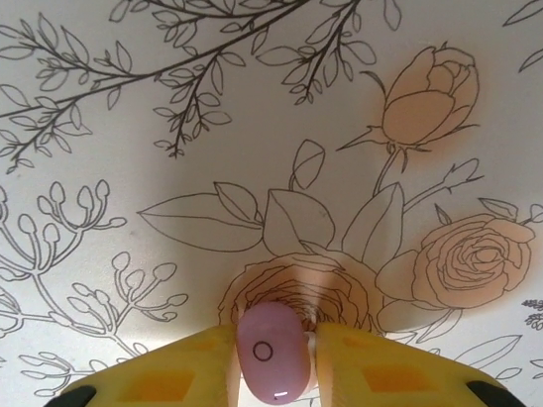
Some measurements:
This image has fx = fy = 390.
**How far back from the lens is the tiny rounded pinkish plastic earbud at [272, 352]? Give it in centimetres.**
8.5

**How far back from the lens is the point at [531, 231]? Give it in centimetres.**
8.2

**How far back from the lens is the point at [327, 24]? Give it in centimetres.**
6.4

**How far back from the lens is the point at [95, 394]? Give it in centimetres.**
6.3

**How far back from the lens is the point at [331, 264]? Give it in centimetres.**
8.6

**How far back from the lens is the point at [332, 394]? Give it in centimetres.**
7.3

